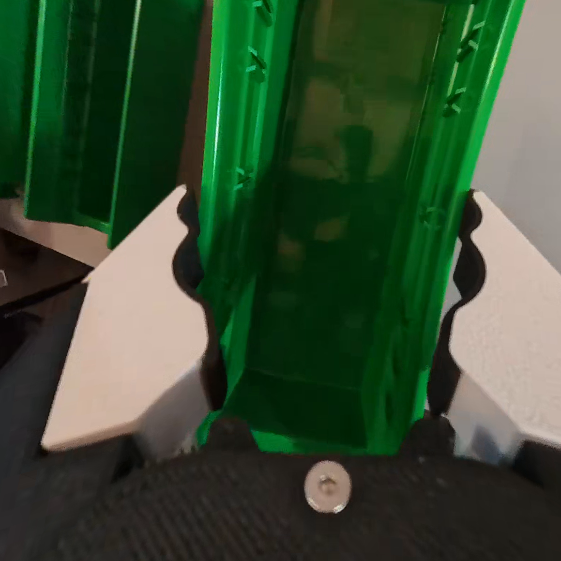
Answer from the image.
- Work out how much farther the spot at [94, 53] lies from the camera than the whole bin located at [369, 53] does. I need it in inches. Leave out the unit.
= 8.2
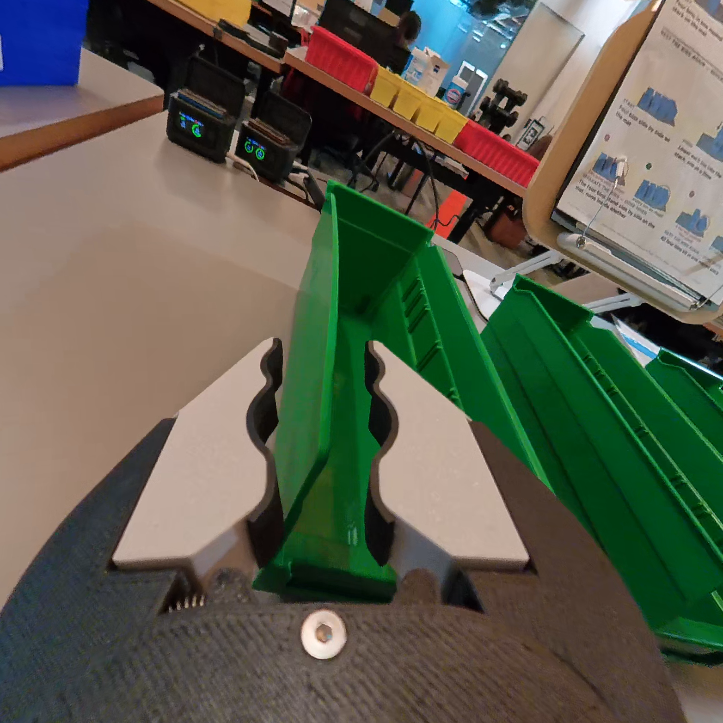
- Work out how much farther the green bin located at [366, 273] lies from the camera than the worktop located at [78, 321] does. I need it in inches. Leave out the unit.
= 5.6
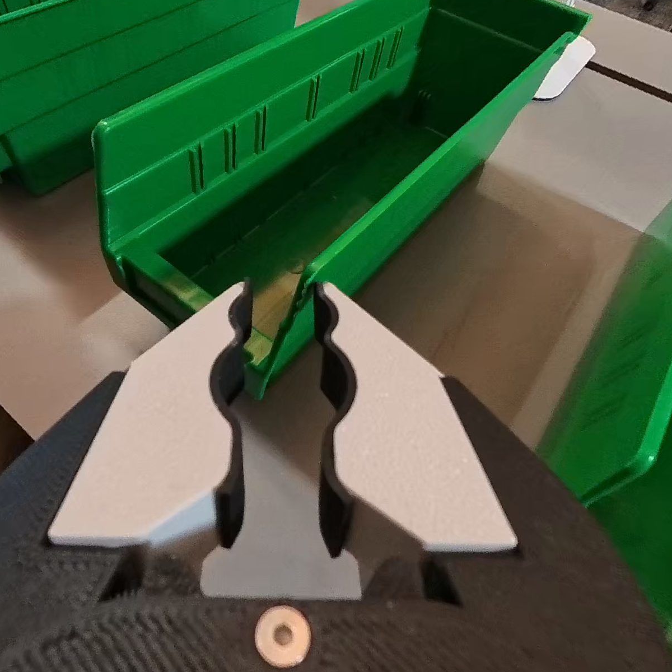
- Work out how much farther the spot at [628, 6] lies from the camera than the spot at [199, 457] does. I need it in inches. Leave out the unit.
= 100.7
